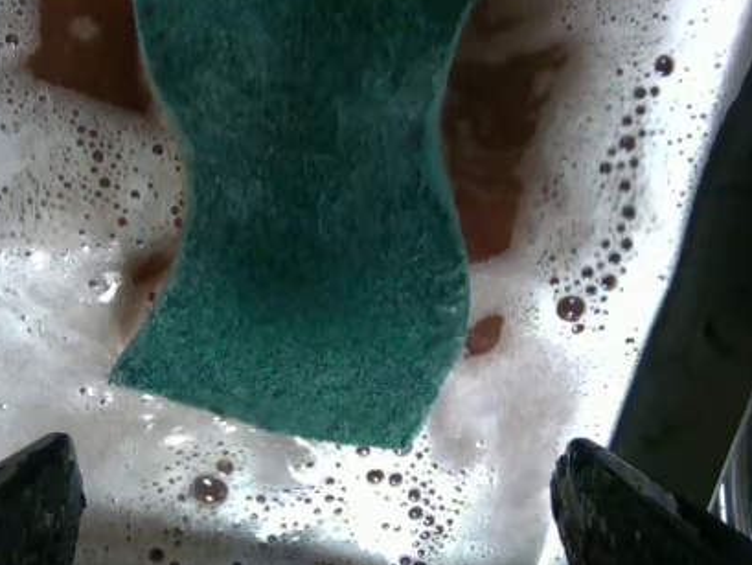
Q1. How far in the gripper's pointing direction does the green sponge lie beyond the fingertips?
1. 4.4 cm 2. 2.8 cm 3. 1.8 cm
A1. 2. 2.8 cm

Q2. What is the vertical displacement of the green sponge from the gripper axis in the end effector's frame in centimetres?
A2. 0.6 cm up.

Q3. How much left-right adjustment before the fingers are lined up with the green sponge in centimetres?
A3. 0.3 cm left.

